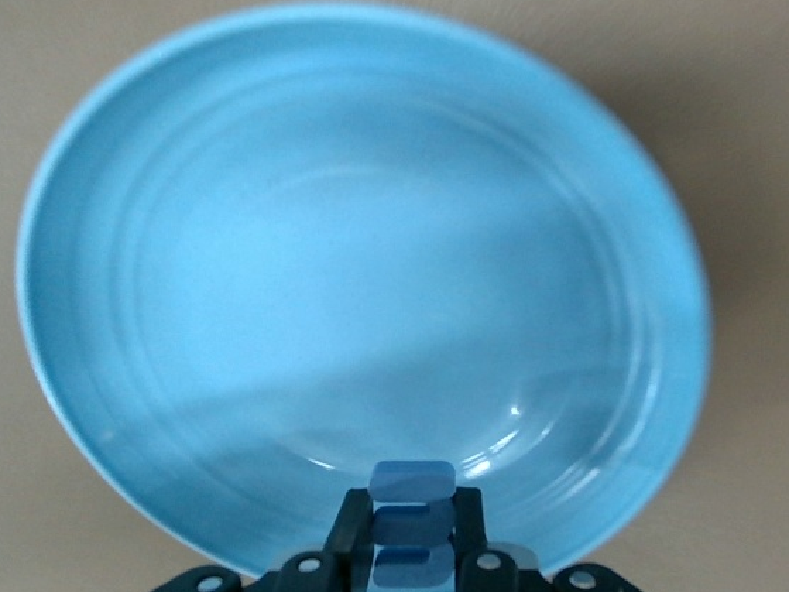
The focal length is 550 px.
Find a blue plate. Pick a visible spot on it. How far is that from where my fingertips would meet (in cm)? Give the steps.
Where the fingertips would meet: at (411, 519), depth: about 16.4 cm
Blue plate: at (76, 178), depth: about 14.2 cm
Forward = object depth - fingertip depth = 14.2 - 16.4 = -2.2 cm
Right of the fingertips: about -8.6 cm
Down from the fingertips: about -9.7 cm
Distance = sqrt(forward^2 + right^2 + down^2) = sqrt((-2.2)^2 + (-8.6)^2 + (-9.7)^2) = 13.1 cm
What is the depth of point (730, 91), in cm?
14.4
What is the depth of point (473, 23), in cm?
14.0
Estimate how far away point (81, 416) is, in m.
0.173
